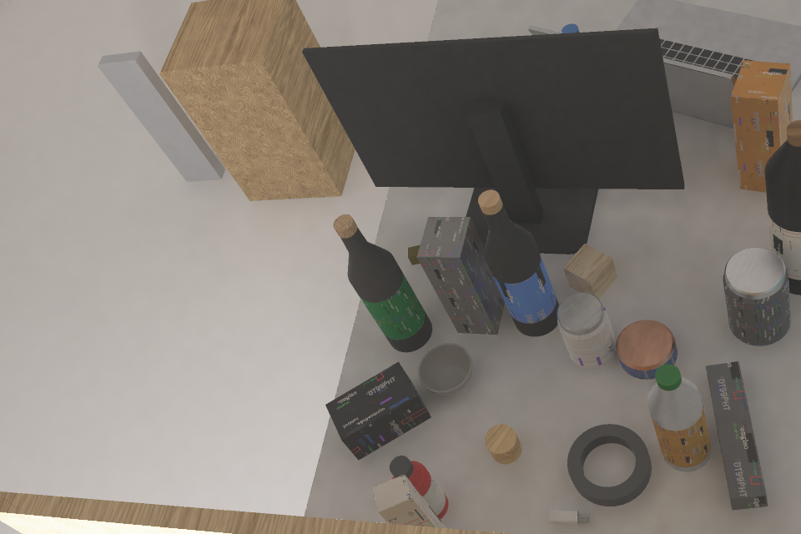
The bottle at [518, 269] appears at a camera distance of 1.42 metres.
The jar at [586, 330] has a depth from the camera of 1.41 metres.
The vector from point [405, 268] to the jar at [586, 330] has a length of 0.41 metres.
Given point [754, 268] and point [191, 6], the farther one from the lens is point [191, 6].
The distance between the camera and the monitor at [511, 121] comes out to 1.51 metres.
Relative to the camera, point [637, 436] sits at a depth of 1.38 metres.
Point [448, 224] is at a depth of 1.46 metres.
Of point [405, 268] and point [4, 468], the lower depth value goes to point [405, 268].
